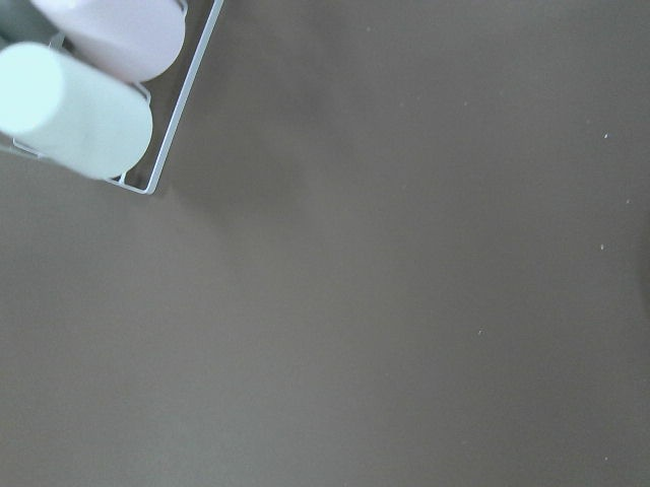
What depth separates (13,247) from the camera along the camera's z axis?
432mm

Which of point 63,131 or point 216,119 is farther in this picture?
point 216,119

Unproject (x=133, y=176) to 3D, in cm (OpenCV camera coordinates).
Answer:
(-17.2, -6.3, 42.4)

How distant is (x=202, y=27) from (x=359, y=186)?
19.9cm

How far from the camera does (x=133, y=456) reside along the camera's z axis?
0.430 metres

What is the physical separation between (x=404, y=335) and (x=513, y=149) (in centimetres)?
18.8

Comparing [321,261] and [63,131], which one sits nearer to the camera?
[63,131]

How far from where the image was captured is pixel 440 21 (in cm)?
41.4

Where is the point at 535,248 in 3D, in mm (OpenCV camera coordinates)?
(183, 2, 412)

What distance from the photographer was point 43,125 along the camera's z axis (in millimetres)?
272

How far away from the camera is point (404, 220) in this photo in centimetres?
41.7

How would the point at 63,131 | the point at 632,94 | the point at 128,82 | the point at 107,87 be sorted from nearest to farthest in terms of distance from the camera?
the point at 63,131 → the point at 107,87 → the point at 128,82 → the point at 632,94

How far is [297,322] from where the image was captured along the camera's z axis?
422 mm

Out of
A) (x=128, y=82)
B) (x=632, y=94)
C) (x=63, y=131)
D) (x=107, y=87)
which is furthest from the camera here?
(x=632, y=94)

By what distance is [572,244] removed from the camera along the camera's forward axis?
41.1 cm

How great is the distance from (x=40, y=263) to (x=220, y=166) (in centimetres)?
18.9

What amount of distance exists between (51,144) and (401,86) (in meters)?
0.278

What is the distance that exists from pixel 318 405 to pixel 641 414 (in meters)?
0.282

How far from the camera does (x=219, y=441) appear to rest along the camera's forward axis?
426 mm

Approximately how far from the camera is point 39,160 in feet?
1.414

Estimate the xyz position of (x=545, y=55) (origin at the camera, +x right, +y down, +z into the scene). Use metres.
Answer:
(0.192, -0.166, 0.410)

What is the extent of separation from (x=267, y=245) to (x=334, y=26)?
0.664 ft

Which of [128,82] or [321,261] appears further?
[321,261]
